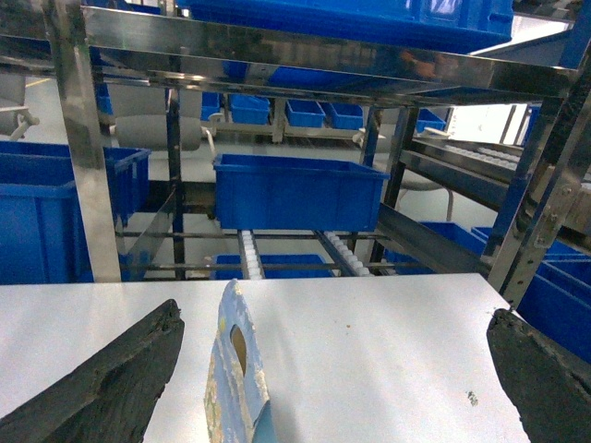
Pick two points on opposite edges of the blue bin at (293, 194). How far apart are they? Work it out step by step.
Real size ≈ 44.7 cm
Opposite edges: (216, 191), (379, 198)
Size in pixels = √((379 − 216)² + (198 − 191)²) = 163 px
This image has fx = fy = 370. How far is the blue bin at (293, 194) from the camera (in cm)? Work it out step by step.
Depth = focal length × real size / size in pixels = 370 × 44.7 / 163 = 101.5 cm
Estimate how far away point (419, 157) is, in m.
1.14
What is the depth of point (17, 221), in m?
0.54
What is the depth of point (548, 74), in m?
0.51
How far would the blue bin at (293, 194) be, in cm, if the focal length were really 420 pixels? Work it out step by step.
Depth = focal length × real size / size in pixels = 420 × 44.7 / 163 = 115.2 cm
